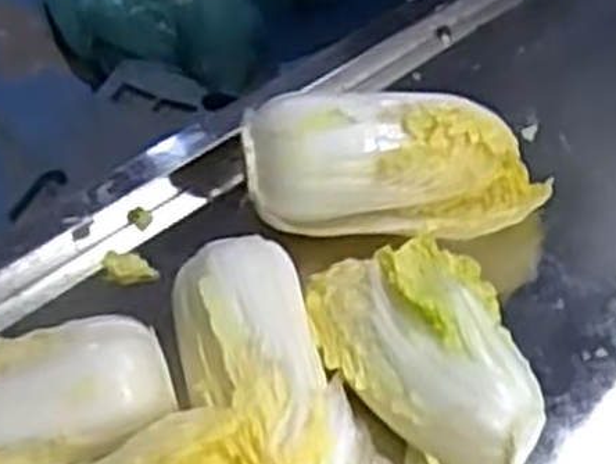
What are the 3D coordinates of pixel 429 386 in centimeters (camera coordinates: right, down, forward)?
(4.9, 6.2, 43.1)

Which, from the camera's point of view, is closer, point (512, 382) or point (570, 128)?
point (512, 382)

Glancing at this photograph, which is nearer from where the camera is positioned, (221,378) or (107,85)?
(221,378)

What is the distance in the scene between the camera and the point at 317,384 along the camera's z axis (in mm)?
437

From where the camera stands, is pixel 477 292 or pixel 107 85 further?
pixel 107 85

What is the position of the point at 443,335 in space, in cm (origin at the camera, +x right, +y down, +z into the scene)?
(5.6, 4.2, 43.8)

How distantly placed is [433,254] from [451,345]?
0.045m

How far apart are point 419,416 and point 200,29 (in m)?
1.356

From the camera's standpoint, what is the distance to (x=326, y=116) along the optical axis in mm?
487

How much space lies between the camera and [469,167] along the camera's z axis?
505 mm

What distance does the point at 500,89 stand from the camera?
58.0 centimetres

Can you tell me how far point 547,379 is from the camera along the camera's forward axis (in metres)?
0.477

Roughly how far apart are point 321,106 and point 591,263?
154 mm

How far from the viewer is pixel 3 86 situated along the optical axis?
1.821m

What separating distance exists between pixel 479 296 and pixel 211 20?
1314 mm

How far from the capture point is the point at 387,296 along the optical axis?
44.7 centimetres

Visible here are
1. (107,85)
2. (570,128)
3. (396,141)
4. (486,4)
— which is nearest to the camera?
(396,141)

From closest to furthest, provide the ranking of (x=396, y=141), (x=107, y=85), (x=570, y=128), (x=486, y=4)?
1. (x=396, y=141)
2. (x=570, y=128)
3. (x=486, y=4)
4. (x=107, y=85)

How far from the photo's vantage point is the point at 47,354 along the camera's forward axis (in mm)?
431

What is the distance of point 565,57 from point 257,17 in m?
1.266

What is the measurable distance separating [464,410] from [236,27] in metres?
1.364

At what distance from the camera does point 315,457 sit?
425 mm

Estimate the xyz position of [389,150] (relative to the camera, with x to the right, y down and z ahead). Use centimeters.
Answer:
(3.8, -3.8, 49.1)
